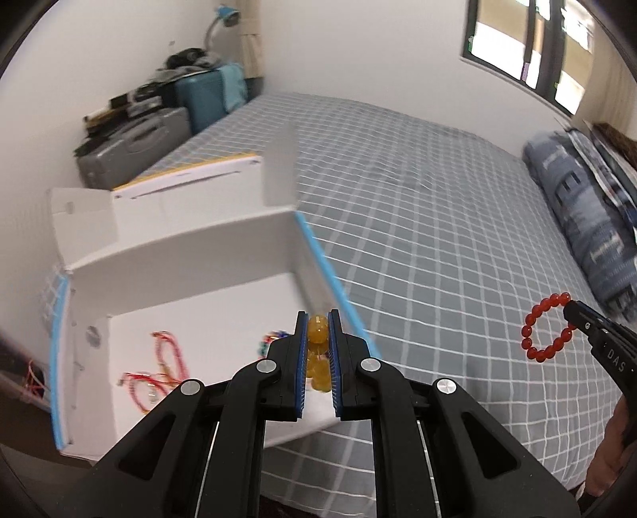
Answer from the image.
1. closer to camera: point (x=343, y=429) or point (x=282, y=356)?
Should be point (x=282, y=356).
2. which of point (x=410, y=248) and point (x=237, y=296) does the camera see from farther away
That would be point (x=410, y=248).
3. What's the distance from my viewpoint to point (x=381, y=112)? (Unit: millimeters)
The camera is 936 millimetres from point (x=381, y=112).
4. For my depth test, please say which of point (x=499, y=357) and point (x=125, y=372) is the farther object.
My answer is point (x=499, y=357).
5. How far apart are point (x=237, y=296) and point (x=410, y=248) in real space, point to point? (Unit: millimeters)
Estimated: 320 millimetres.
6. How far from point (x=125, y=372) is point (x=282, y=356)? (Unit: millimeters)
Approximately 318 millimetres.
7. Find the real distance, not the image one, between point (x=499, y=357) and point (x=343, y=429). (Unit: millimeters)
I get 268 millimetres.
